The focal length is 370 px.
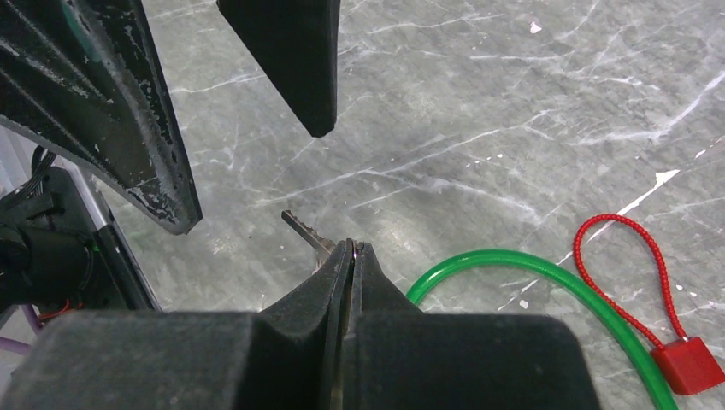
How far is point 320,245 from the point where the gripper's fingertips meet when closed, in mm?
181

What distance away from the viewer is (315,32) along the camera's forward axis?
0.514 feet

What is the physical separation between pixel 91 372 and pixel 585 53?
0.42 meters

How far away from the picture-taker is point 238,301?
1.054 feet

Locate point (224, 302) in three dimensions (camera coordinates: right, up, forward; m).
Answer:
(-0.126, -0.087, 0.322)

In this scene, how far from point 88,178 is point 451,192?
35.4cm

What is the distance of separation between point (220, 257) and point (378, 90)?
21.3 centimetres

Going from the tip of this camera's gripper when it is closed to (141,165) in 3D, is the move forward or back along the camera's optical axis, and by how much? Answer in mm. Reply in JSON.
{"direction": "back", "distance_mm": 53}

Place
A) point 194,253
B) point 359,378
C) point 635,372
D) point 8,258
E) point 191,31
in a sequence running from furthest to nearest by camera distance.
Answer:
point 191,31, point 194,253, point 635,372, point 8,258, point 359,378

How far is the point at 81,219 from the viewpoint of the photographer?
346mm

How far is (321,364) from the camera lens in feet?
0.17

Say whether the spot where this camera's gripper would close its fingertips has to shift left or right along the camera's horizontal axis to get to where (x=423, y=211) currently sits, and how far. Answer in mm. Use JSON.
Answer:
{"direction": "right", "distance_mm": 53}

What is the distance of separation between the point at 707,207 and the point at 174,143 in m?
0.39

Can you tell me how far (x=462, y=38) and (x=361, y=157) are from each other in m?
0.16

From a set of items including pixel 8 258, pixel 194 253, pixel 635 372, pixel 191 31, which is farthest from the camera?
pixel 191 31

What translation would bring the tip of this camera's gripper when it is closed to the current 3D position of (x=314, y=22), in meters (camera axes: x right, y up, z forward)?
(-0.017, 0.094, 0.006)

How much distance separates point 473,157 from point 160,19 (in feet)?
1.20

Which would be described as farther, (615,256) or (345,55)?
(345,55)

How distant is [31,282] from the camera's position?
0.906 ft

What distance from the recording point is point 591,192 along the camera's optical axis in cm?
31.5

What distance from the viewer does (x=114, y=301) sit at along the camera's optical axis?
1.060 feet

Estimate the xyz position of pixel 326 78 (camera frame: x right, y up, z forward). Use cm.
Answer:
(-1.9, 5.6, 16.5)

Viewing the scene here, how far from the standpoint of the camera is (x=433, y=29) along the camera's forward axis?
365 mm

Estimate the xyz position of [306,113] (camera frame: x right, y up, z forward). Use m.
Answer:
(-0.030, 0.043, 0.178)

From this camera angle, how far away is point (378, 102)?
352mm

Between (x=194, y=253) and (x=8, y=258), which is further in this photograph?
(x=194, y=253)
